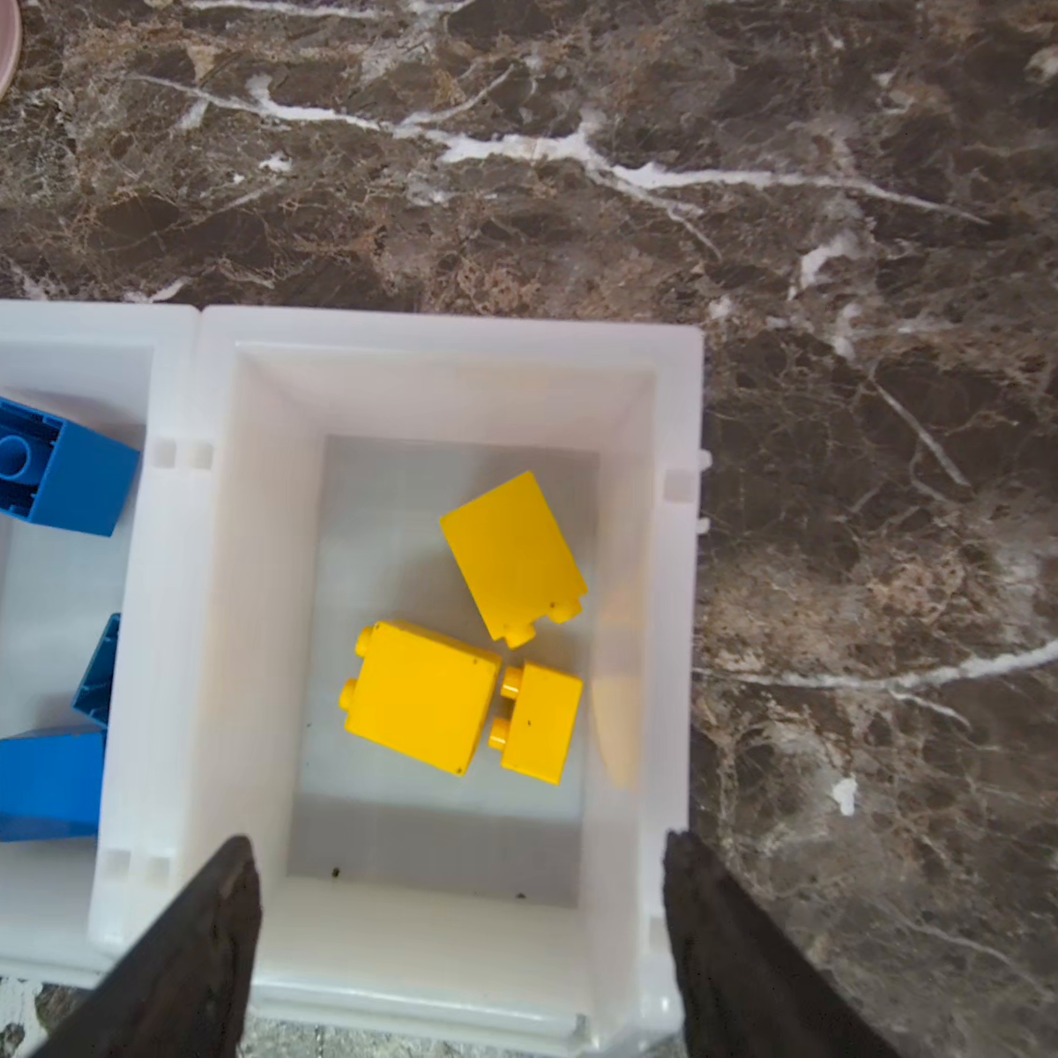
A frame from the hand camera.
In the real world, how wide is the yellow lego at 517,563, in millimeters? 31mm
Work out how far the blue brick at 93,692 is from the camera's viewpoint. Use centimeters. 19.8cm
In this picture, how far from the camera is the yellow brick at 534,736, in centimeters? 18.8cm
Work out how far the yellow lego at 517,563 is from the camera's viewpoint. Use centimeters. 17.7cm
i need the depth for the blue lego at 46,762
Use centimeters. 20.0cm
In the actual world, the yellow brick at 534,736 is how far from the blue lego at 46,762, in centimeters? 16.3cm
